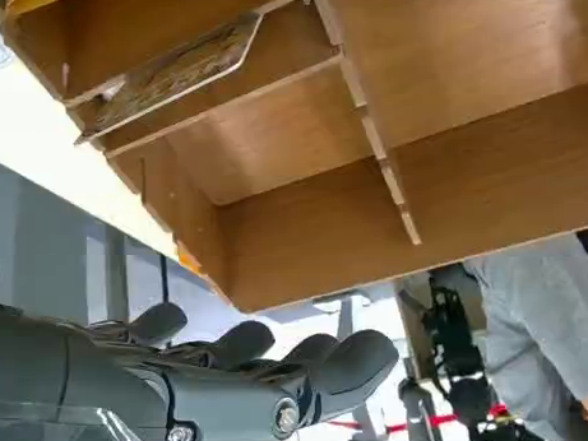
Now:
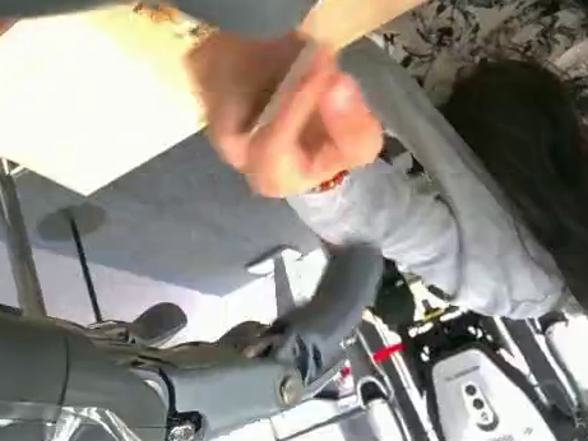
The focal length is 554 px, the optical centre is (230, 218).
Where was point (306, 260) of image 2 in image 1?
[373, 308]
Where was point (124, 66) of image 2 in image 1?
hidden
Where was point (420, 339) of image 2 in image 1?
[488, 436]
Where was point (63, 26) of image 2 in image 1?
hidden
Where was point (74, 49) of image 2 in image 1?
hidden
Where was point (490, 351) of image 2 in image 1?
out of view
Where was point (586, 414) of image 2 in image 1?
out of view
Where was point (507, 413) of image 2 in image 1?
out of view
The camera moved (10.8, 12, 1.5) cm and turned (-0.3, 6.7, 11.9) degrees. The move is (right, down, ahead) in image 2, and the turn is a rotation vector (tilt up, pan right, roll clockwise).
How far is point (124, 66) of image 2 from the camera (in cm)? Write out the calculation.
In image 1: hidden, so can't triangulate
Depth ~ 50.8 cm
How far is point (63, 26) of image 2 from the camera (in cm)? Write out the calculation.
In image 1: hidden, so can't triangulate
Depth ~ 43.9 cm
